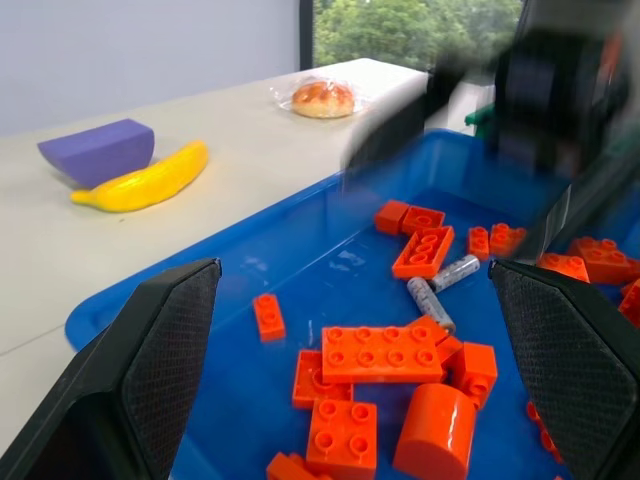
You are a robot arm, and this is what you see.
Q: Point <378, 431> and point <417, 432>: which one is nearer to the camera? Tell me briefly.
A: Going with point <417, 432>.
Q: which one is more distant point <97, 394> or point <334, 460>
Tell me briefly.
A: Point <334, 460> is the farther one.
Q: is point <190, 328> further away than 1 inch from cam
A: yep
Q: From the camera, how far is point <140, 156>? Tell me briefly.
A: Depth: 15.5 inches.
